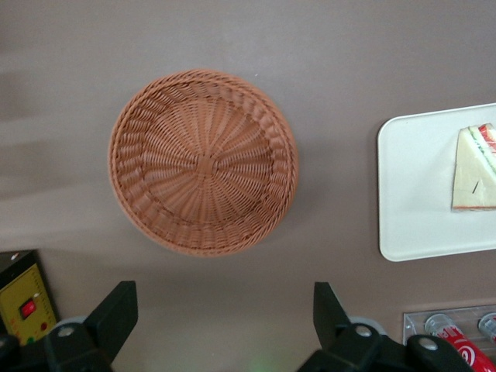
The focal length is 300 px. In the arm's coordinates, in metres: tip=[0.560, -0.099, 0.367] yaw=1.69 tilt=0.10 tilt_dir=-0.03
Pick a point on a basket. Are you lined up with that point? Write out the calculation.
Basket: at (204, 156)
Spot straight below the gripper: (244, 166)
Offset right in the image: about -0.068 m
Offset up in the image: about 0.016 m
Image right, in the arm's axes = (cos(yaw), sin(yaw)) = (cos(1.69), sin(1.69)) = (-0.119, 0.993)
Image up, in the arm's axes = (-sin(yaw), cos(yaw)) = (-0.993, -0.119)
Move = offset right * image right + offset up * image up = -0.068 * (-0.119, 0.993) + 0.016 * (-0.993, -0.119) = (-0.008, -0.069) m
Target = tip + move = (0.560, -0.099) + (-0.008, -0.069) = (0.552, -0.168) m
Length of the move = sqrt((-0.008)^2 + (-0.069)^2) = 0.069 m
Lined up (within 0.02 m)? 0.069 >= 0.02, so no
